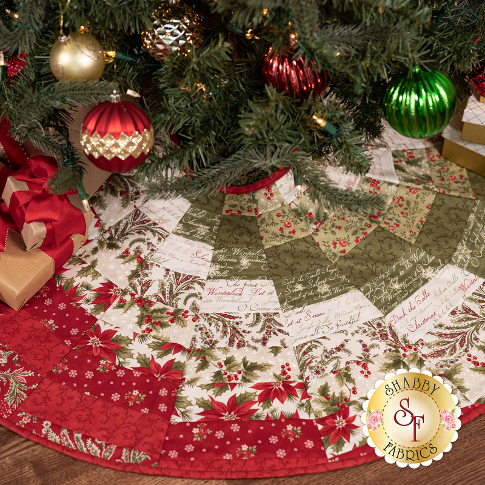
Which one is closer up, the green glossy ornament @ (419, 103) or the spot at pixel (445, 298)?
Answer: The green glossy ornament @ (419, 103)
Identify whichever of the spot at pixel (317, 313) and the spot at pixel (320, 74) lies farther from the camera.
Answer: The spot at pixel (317, 313)
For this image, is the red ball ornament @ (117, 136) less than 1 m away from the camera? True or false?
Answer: True
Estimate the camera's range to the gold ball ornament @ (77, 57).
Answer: 0.852 m
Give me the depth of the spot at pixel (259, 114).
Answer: 0.871 m
